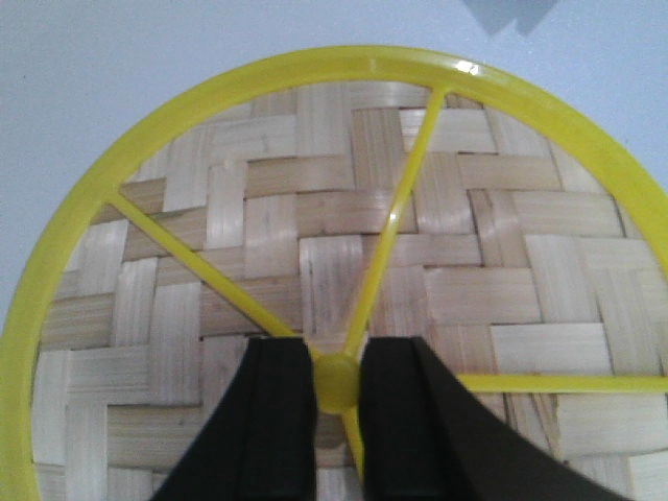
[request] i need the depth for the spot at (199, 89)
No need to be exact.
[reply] 17 centimeters
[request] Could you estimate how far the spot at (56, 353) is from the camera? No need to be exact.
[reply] 15 centimeters
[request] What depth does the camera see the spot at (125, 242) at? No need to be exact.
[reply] 15 centimeters
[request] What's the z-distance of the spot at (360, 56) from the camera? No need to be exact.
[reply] 17 centimeters
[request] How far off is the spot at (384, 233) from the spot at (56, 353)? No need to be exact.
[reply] 10 centimeters
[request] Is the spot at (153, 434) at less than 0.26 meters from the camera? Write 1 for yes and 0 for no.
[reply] 1
